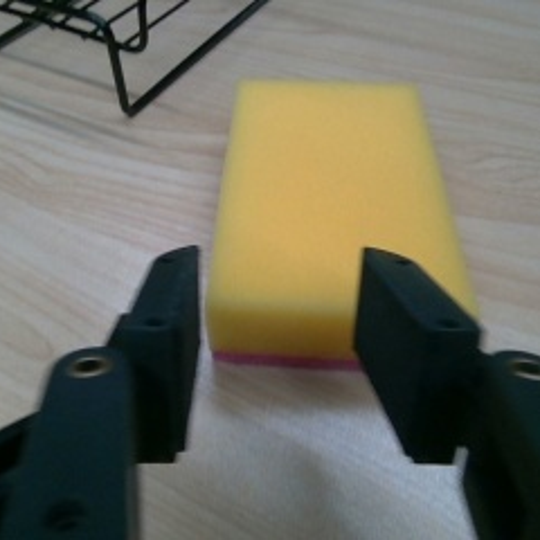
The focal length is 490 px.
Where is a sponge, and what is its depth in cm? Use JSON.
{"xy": [331, 185], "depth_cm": 15.2}
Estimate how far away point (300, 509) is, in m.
0.122
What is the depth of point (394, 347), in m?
0.083
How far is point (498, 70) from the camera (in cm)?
24.6
